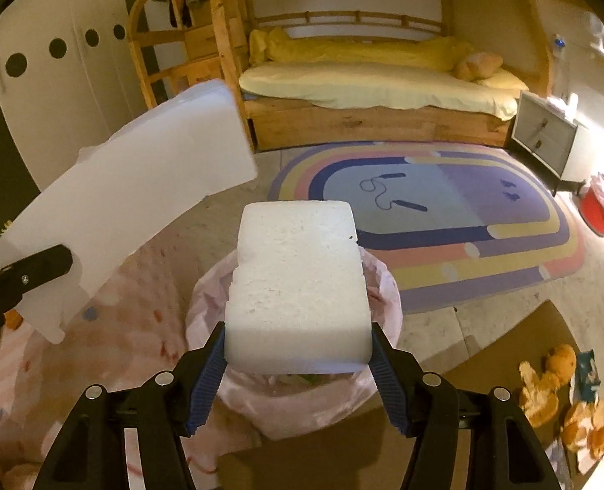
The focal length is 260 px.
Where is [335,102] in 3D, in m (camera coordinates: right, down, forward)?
(0.154, -0.647, 1.034)

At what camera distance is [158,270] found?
30.2 centimetres

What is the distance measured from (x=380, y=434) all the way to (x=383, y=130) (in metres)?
1.262

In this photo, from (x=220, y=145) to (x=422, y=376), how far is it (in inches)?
7.24

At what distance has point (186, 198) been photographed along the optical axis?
0.587 feet

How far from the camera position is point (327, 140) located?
1.190m

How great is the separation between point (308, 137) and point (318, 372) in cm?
121.9

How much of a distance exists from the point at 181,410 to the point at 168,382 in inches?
0.43

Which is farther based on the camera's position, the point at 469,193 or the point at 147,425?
the point at 469,193

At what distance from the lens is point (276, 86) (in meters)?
0.967

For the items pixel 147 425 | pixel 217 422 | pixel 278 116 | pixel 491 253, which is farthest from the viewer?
pixel 278 116

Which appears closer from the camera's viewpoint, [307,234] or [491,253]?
[307,234]

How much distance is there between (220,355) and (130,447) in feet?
0.385

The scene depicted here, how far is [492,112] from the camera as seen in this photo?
0.982 meters

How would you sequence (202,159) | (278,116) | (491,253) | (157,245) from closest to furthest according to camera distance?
(202,159) → (157,245) → (491,253) → (278,116)

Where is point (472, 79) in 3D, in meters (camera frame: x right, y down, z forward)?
(1.148, -1.147, 1.198)

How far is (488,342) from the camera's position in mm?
473

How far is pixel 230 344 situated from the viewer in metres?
0.102

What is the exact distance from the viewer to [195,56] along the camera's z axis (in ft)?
4.435

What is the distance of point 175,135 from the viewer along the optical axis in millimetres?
145

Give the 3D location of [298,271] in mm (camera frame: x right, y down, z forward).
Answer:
(-2, 13, 124)

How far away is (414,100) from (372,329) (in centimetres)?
127.4

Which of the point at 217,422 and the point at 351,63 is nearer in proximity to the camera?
the point at 217,422
